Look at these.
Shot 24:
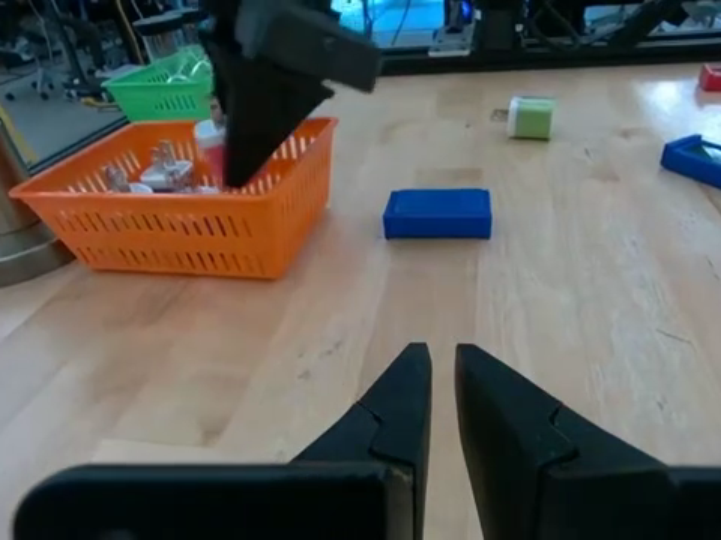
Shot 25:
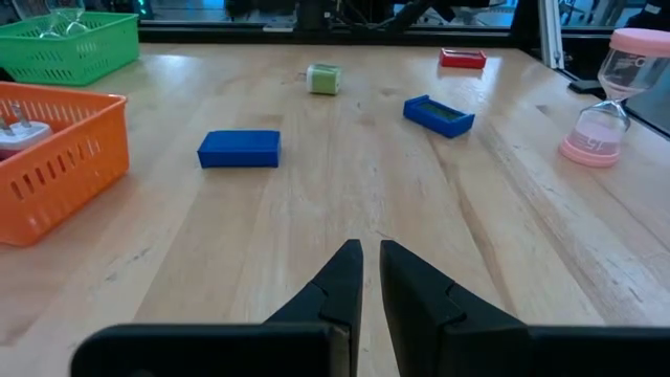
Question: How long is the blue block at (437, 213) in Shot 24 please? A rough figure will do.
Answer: 61 mm

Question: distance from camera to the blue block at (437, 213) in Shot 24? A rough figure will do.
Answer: 277 mm

